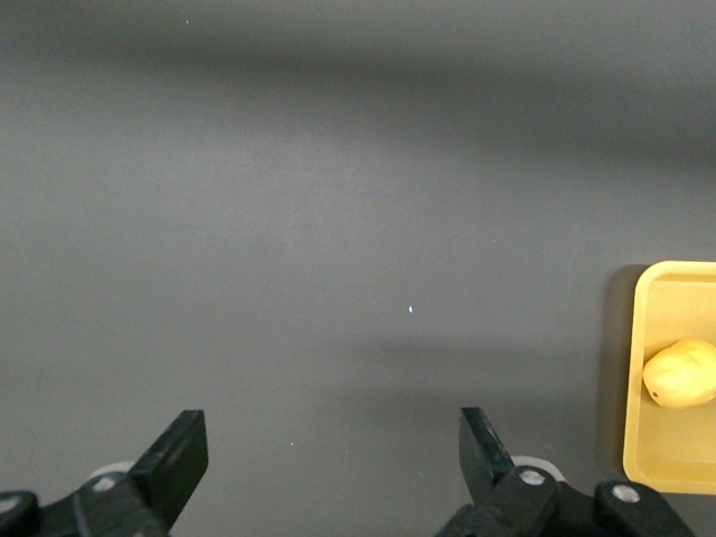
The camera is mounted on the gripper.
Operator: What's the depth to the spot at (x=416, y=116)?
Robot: 49.4 centimetres
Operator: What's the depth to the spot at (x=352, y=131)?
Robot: 49.5 centimetres
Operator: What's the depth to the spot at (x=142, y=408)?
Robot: 51.7 centimetres
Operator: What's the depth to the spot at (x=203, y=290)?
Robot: 50.8 centimetres
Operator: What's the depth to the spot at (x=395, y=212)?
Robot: 50.0 centimetres
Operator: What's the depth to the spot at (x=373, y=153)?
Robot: 49.7 centimetres
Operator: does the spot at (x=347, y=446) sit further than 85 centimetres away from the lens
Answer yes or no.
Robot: no
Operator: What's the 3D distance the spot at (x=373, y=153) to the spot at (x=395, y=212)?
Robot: 7.1 centimetres
